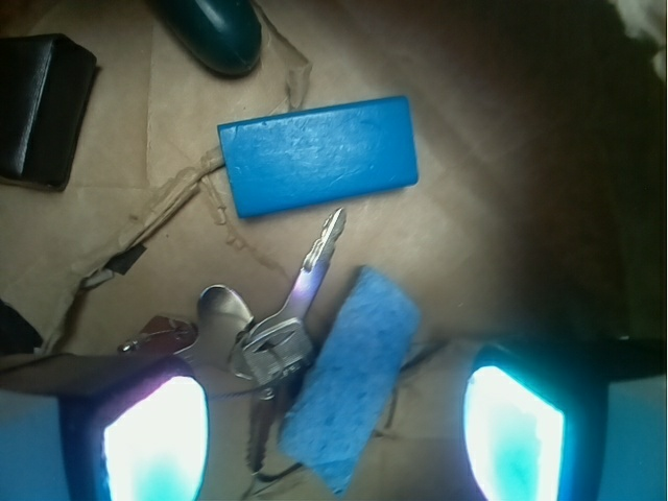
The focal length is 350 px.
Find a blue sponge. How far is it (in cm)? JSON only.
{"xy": [349, 391], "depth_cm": 10.8}
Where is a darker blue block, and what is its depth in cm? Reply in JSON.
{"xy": [318, 157], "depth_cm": 10.9}
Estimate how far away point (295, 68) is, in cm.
11.9
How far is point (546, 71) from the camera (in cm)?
12.3
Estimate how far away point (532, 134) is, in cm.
12.4
